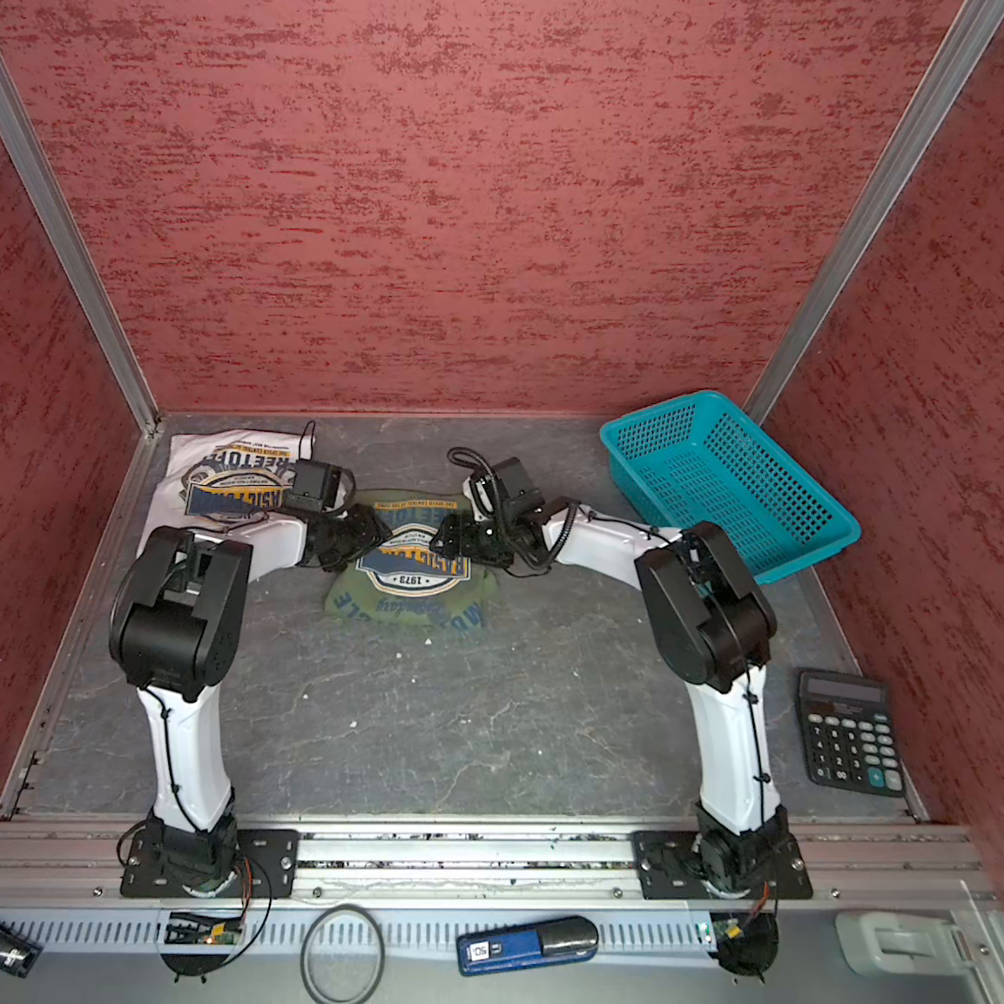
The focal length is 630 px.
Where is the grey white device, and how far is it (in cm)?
(869, 939), 67.4 cm
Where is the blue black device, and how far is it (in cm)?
(554, 939), 66.1 cm
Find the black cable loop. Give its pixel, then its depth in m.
(332, 907), 0.720 m
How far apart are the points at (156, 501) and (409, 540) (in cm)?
43.7
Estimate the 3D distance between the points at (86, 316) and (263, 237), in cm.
34.3
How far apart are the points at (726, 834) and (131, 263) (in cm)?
112.2
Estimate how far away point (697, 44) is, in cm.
78.0
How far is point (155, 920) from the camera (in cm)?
72.0
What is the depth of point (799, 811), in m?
0.81
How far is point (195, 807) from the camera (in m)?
0.62
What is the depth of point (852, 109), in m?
0.85
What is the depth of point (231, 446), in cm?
113.1
